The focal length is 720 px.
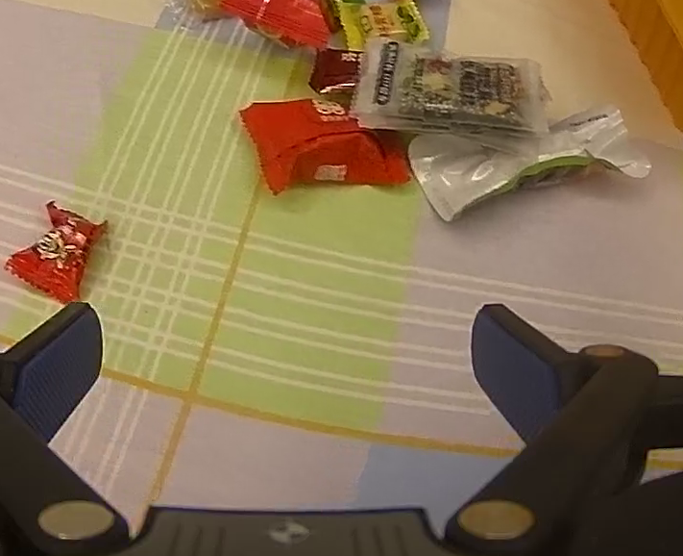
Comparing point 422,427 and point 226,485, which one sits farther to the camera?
point 422,427

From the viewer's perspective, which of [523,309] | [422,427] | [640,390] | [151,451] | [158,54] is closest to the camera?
[640,390]

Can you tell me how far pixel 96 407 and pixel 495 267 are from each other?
0.177m

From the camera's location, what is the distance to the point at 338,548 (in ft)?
0.206

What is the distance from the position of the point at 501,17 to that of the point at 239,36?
150 millimetres

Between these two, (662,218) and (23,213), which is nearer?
(23,213)

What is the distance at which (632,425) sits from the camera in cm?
8.5

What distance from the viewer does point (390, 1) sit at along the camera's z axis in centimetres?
37.2

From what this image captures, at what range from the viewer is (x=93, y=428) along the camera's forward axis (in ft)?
0.844

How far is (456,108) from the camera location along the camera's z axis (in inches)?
11.67

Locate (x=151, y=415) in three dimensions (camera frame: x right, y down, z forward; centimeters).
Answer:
(-7.1, 5.4, 26.4)

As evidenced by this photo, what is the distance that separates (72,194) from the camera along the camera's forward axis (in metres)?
0.294

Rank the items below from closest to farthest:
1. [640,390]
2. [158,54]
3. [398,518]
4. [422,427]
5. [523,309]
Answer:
[398,518], [640,390], [422,427], [523,309], [158,54]

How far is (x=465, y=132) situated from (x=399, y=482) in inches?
5.88

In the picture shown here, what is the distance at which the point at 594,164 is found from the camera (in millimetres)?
323

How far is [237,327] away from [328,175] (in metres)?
0.077

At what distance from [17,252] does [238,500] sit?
0.129 meters

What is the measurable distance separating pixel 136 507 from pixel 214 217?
4.93 inches

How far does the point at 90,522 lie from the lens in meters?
0.064

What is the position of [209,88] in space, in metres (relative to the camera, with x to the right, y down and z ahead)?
(-0.063, -0.089, 0.329)

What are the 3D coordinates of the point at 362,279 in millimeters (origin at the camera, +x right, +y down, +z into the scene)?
(9, 1, 302)

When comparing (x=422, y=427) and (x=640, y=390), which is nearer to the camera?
(x=640, y=390)

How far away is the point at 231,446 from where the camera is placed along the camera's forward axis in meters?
0.265
